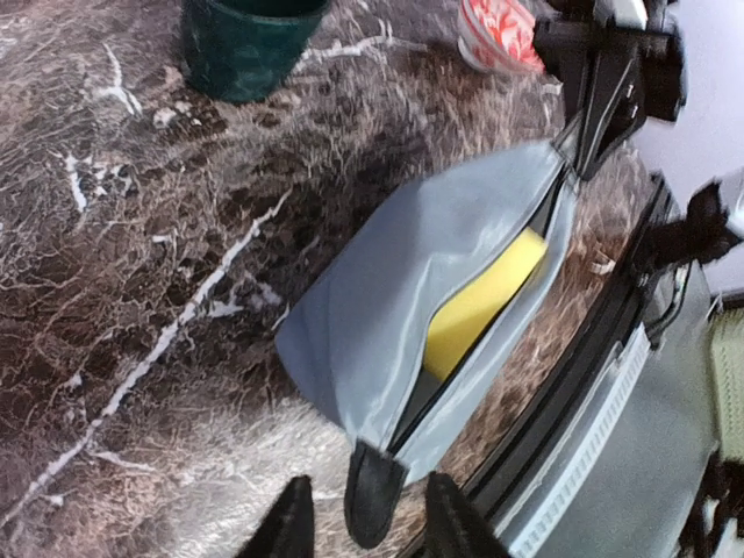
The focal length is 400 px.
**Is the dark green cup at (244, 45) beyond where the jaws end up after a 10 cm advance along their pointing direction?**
Yes

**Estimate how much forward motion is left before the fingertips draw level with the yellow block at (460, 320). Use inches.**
About 3.5 in along the axis.

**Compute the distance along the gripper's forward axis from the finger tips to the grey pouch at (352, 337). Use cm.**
The grey pouch at (352, 337) is 7.3 cm ahead.

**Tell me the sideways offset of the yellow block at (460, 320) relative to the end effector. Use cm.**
Estimate: 4.1 cm right.

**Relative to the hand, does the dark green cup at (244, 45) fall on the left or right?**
Easy: left.

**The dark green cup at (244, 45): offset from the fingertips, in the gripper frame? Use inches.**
You'd move 2.6 in left, 5.1 in up and 6.2 in forward.

